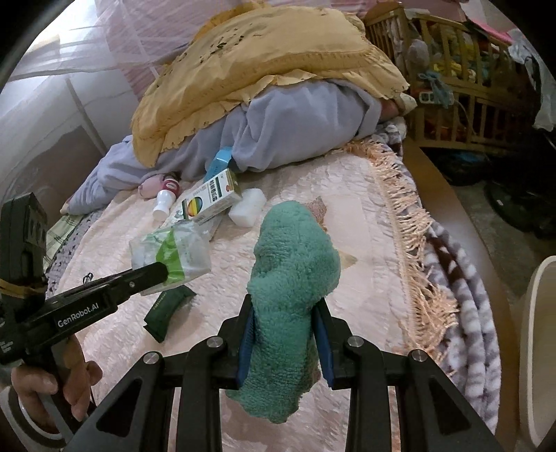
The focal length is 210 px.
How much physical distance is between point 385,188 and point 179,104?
16.96 inches

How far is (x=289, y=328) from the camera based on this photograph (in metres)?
0.094

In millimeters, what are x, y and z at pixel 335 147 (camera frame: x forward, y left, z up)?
(328, -95, 169)

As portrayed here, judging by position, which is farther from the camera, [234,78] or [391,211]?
[234,78]

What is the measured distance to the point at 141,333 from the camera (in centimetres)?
25.6

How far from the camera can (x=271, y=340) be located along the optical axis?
9.4 cm

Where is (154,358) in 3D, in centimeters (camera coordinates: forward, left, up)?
(6.4, 4.8, -4.3)

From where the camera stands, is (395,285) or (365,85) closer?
(395,285)

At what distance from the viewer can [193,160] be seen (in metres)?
0.427

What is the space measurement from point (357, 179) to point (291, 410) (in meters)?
0.278

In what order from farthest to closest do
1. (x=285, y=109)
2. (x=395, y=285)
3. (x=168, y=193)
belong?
(x=168, y=193) > (x=285, y=109) > (x=395, y=285)

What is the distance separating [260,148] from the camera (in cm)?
30.2

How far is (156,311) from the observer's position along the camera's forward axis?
0.814 ft

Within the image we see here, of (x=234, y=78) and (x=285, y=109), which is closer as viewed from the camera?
(x=285, y=109)

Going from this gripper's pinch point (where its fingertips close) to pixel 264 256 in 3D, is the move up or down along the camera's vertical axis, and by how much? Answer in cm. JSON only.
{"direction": "up", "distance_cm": 3.1}

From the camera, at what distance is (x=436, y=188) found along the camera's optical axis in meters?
0.242

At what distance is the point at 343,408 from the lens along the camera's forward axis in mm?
126

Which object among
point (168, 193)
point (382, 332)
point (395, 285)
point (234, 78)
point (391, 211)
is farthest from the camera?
point (168, 193)

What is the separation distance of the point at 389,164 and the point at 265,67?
0.843ft

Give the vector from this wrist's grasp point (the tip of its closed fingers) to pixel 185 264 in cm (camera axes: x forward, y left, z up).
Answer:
(5.2, 8.7, 2.1)

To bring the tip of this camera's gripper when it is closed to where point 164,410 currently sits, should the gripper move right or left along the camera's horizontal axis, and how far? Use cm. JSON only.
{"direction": "left", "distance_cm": 4.1}

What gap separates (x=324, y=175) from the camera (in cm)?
30.7

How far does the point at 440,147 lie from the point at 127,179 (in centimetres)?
126.3

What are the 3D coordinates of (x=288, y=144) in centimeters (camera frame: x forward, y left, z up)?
(30.2, -1.4, 15.7)

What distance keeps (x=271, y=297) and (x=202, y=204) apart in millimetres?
264

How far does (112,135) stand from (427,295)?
231.0cm

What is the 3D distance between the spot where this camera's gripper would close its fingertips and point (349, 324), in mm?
80
